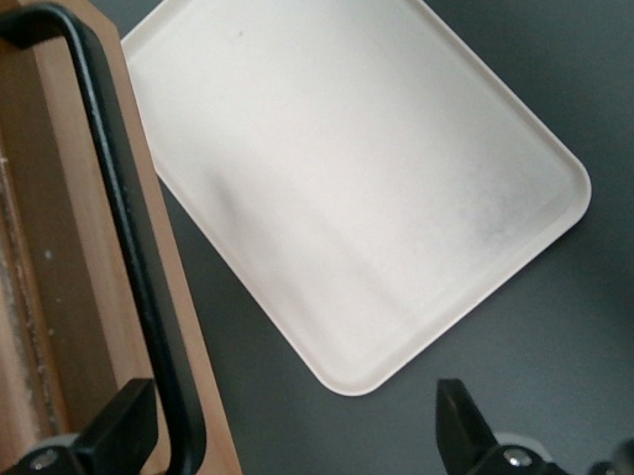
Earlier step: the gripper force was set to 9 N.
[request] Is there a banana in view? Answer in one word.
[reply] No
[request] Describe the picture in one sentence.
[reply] A pale tray with rounded corners lies on a dark grey surface beside a wooden object with a black handle, with black gripper fingers at the bottom edge.
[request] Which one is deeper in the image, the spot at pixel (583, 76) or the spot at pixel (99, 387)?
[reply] The spot at pixel (583, 76)
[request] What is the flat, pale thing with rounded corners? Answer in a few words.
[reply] An empty white tray.
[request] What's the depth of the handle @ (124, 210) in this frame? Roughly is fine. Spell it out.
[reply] Seventeen centimetres
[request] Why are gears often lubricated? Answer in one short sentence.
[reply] Lubrication reduces friction and wear between the teeth.
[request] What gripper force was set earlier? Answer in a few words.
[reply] 9 N
